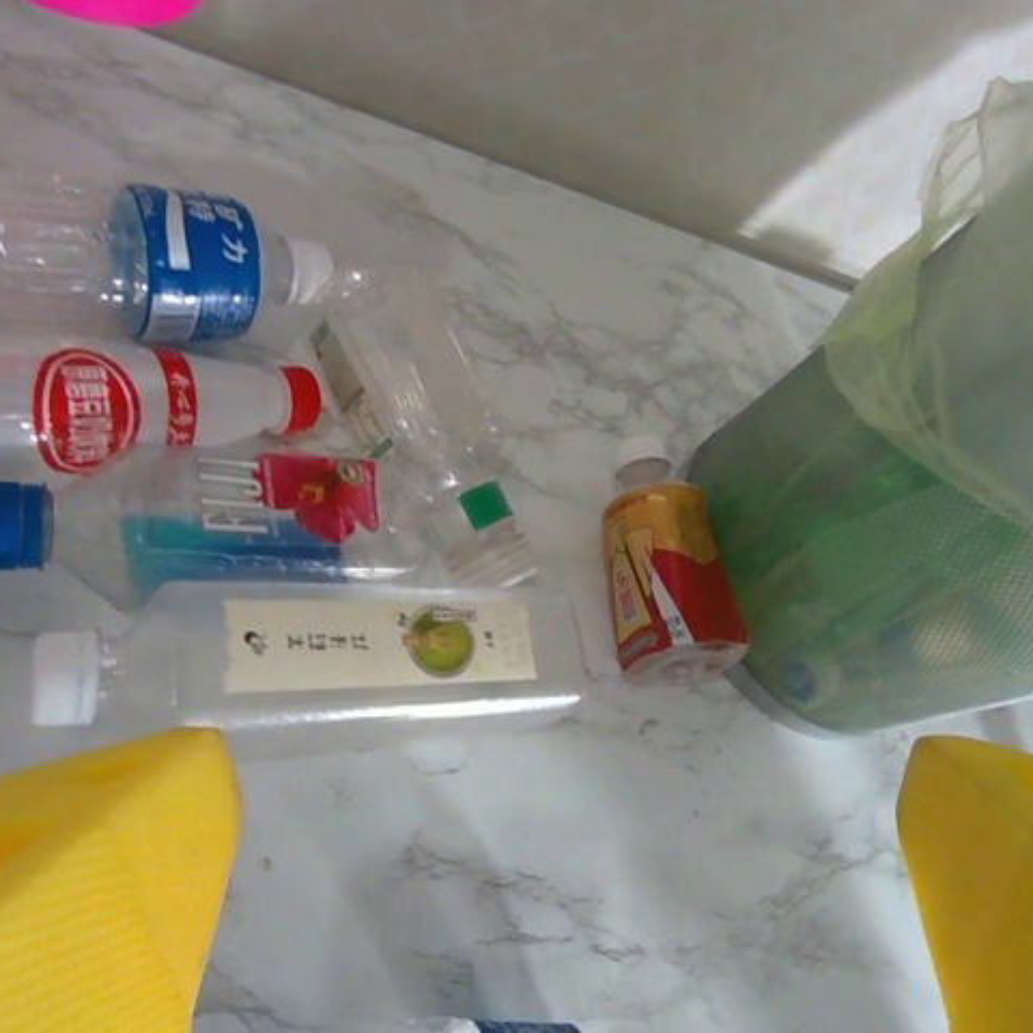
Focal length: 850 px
Prompt: Am I right that the blue label at <203, 246> is wider than 3 inches?
Response: no

Prompt: Estimate depth: the marble at <672, 861>.
Response: 16.2 inches

